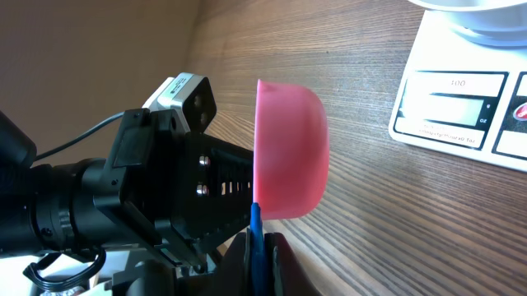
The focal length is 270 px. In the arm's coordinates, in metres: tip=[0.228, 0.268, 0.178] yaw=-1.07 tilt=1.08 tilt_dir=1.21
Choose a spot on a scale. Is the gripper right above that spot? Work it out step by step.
Scale: pixel (459, 112)
Spot straight below the gripper: (448, 238)
Gap right in the image ≈ 0.030 m
Gap up in the image ≈ 0.092 m
Image right, in the arm's axes = (cos(yaw), sin(yaw)) = (cos(-1.07), sin(-1.07)) = (0.480, -0.877)
Image up, in the arm's axes = (-sin(yaw), cos(yaw)) = (0.877, 0.480)
Move = gap right × image right + gap up × image up = 0.030 × (0.480, -0.877) + 0.092 × (0.877, 0.480) = (0.095, 0.018) m
Goal = tip + move = (0.228, 0.268) + (0.095, 0.018) = (0.323, 0.286) m
Distance to move = √(0.095² + 0.018²) = 0.097 m
Lined up (within 0.02 m)? 0.097 ≥ 0.02, so no
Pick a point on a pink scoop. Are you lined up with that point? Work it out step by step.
Pink scoop: pixel (291, 140)
Spot straight below the gripper: (448, 238)
Gap right in the image ≈ 0.002 m
Gap up in the image ≈ 0.042 m
Image right, in the arm's axes = (cos(yaw), sin(yaw)) = (cos(-1.07), sin(-1.07)) = (0.480, -0.877)
Image up, in the arm's axes = (-sin(yaw), cos(yaw)) = (0.877, 0.480)
Move = gap right × image right + gap up × image up = 0.002 × (0.480, -0.877) + 0.042 × (0.877, 0.480) = (0.038, 0.018) m
Goal = tip + move = (0.228, 0.268) + (0.038, 0.018) = (0.266, 0.286) m
Distance to move = √(0.038² + 0.018²) = 0.042 m
Lined up (within 0.02 m)? 0.042 ≥ 0.02, so no
